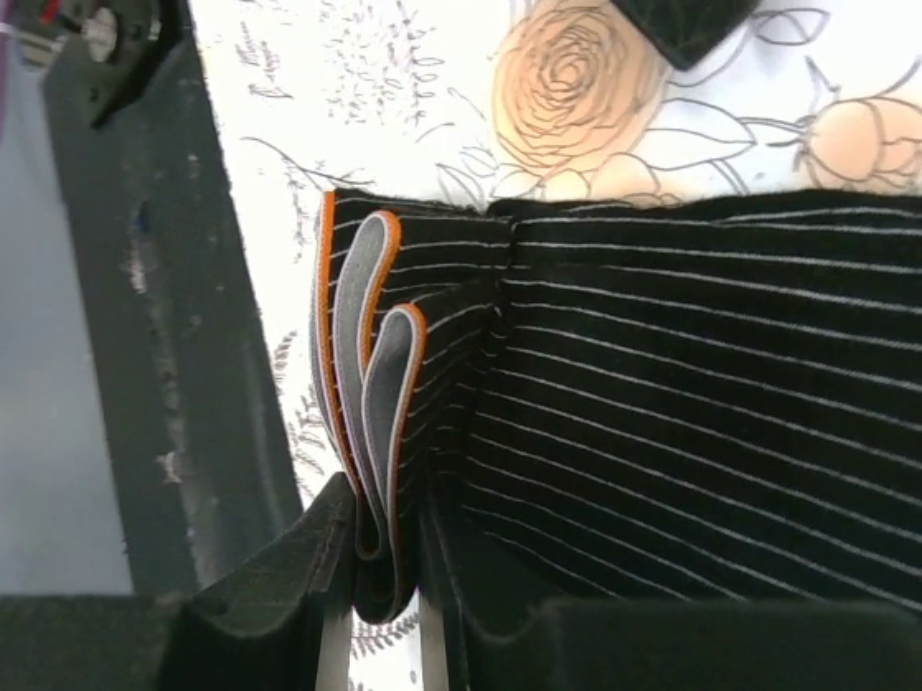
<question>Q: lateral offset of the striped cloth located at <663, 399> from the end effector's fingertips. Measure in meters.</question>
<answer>Right: 0.05 m</answer>
